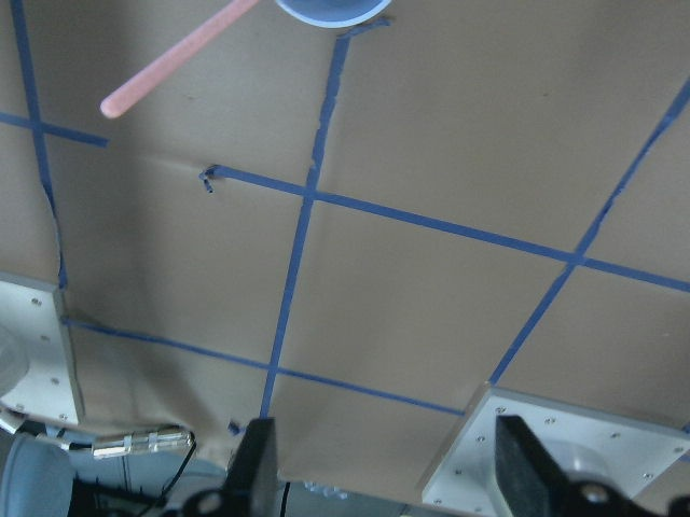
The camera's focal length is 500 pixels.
Pixel column 497, row 49 sits 348 millimetres from the camera.
The 3D distance between pixel column 125, row 137 and pixel column 571, row 380 comes to 505 millimetres.
The distance from the camera to pixel column 289, row 241 is 471 millimetres.
